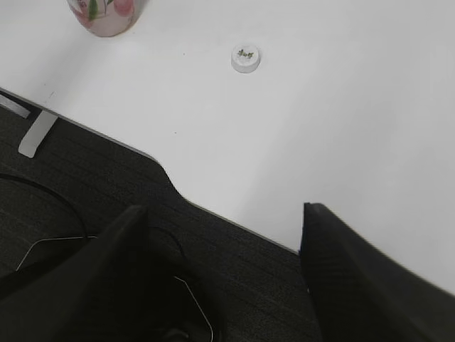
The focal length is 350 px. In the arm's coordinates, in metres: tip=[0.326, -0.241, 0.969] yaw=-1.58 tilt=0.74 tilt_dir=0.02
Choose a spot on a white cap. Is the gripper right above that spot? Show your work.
White cap: pixel (245, 58)
Spot straight below the gripper: (230, 267)
Error right in the image ≈ 0.021 m
Error up in the image ≈ 0.195 m
Image right, in the arm's axes = (cos(yaw), sin(yaw)) = (cos(-1.58), sin(-1.58)) = (-0.009, -1.000)
Image up, in the arm's axes = (-sin(yaw), cos(yaw)) = (1.000, -0.009)
Move = error right × image right + error up × image up = 0.021 × (-0.009, -1.000) + 0.195 × (1.000, -0.009) = (0.195, -0.023) m
New position = tip + move = (0.326, -0.241) + (0.195, -0.023) = (0.521, -0.264) m
Distance to move = √(0.195² + (-0.023)²) = 0.196 m
Lined up (within 0.02 m)? 0.196 ≥ 0.02, so no
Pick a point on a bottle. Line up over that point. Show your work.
Bottle: pixel (106, 18)
Spot straight below the gripper: (230, 267)
Error right in the image ≈ -0.123 m
Error up in the image ≈ 0.242 m
Image right, in the arm's axes = (cos(yaw), sin(yaw)) = (cos(-1.58), sin(-1.58)) = (-0.009, -1.000)
Image up, in the arm's axes = (-sin(yaw), cos(yaw)) = (1.000, -0.009)
Move = error right × image right + error up × image up = -0.123 × (-0.009, -1.000) + 0.242 × (1.000, -0.009) = (0.243, 0.121) m
New position = tip + move = (0.326, -0.241) + (0.243, 0.121) = (0.569, -0.120) m
Distance to move = √(0.243² + 0.121²) = 0.271 m
Already lined up (within 0.02 m)? 0.271 ≥ 0.02, so no
